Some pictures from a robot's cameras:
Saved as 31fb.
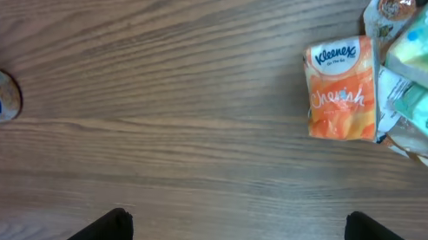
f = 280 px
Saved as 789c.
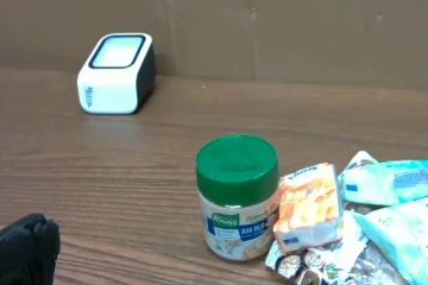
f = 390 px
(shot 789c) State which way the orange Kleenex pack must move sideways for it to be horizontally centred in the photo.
Left.
